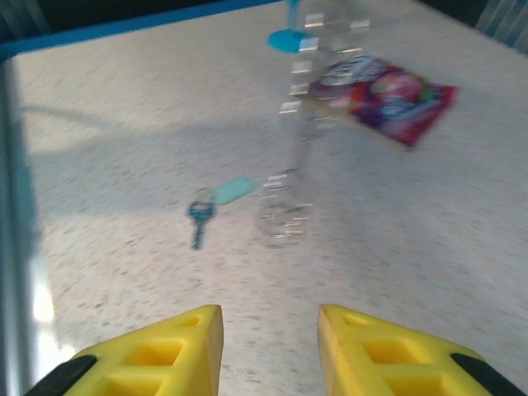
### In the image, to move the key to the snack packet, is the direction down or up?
up

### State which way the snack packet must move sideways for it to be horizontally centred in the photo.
left

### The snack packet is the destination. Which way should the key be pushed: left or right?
right

